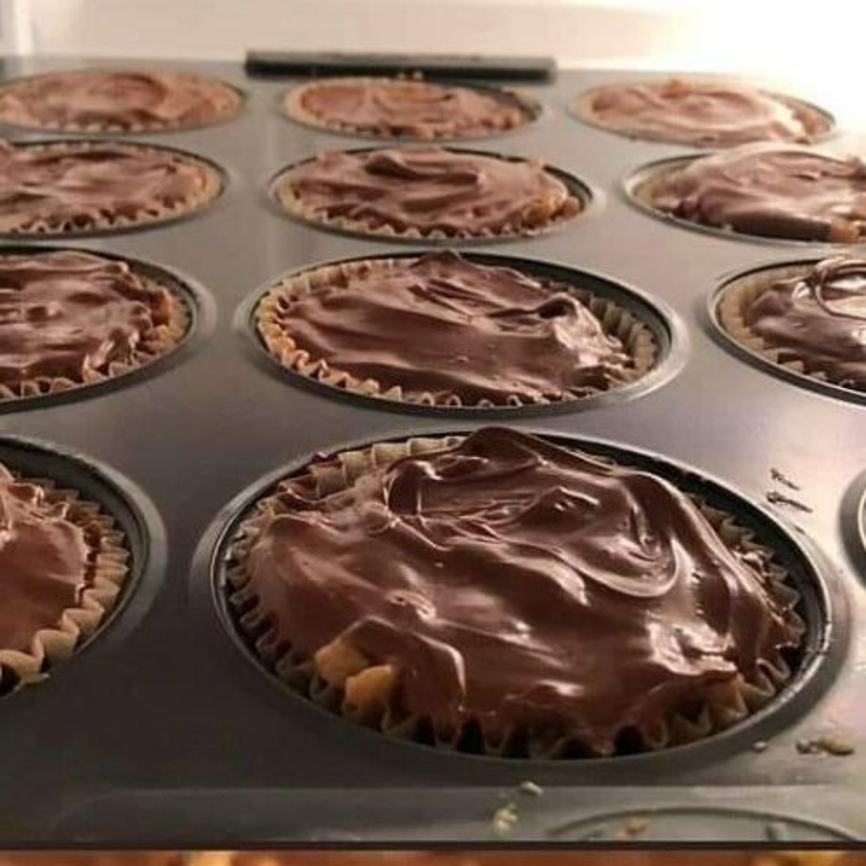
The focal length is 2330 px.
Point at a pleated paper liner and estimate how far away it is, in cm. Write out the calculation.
Location: (376, 681)
Endpoints: (231, 608), (781, 686)
Apparent size = sqrt((781 - 231)^2 + (686 - 608)^2) = 556 px
Physical size: about 6.4 cm
Depth = focal length * physical size / apparent size = 2330 * 6.4 / 556 = 26.8 cm
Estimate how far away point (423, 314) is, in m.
0.365
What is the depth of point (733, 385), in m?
0.345
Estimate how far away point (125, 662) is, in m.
0.272
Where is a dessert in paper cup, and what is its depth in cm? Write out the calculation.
Location: (511, 600)
Endpoints: (231, 558), (802, 636)
Apparent size = sqrt((802 - 231)^2 + (636 - 558)^2) = 576 px
Physical size: about 7.0 cm
Depth = focal length * physical size / apparent size = 2330 * 7.0 / 576 = 28.3 cm
